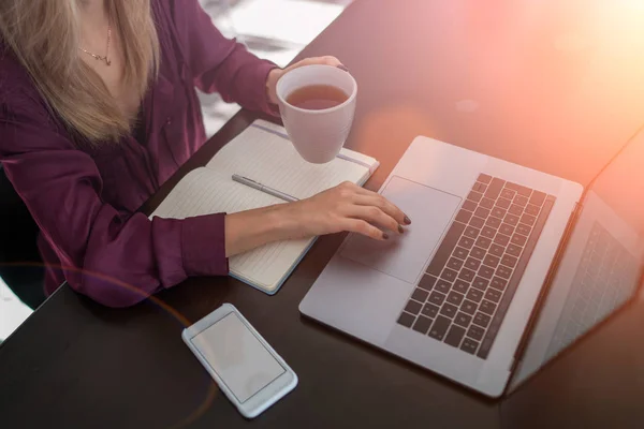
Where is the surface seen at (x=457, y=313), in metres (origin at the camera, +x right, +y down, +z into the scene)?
(0.16, 0.12, 0.63)

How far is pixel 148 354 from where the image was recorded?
2.09 ft

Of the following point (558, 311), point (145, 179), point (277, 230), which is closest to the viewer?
point (558, 311)

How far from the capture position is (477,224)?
0.72m

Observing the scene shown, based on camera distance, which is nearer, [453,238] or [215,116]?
[453,238]

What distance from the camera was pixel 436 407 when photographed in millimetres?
572

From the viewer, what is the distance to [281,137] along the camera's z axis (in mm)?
883

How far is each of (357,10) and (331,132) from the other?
53 cm

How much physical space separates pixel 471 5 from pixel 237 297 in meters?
0.81

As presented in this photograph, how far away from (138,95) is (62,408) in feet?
1.85

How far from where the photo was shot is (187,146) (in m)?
1.10

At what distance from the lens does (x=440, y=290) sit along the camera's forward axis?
2.14 ft

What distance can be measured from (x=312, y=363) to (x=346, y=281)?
11 cm

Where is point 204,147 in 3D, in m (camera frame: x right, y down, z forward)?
(-0.20, -0.11, 0.89)

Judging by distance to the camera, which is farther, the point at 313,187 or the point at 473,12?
the point at 473,12

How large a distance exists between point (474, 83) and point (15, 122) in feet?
2.40

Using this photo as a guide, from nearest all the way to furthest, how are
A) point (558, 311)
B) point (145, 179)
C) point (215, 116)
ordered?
point (558, 311), point (145, 179), point (215, 116)

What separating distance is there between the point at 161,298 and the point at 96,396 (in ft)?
0.45

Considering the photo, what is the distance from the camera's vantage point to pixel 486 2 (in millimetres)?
1113

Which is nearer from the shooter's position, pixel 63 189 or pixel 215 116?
pixel 63 189

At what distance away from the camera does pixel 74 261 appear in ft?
2.34

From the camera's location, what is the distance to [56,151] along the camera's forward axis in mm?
718

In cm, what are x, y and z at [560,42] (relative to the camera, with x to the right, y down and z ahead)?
(45, -32, 100)
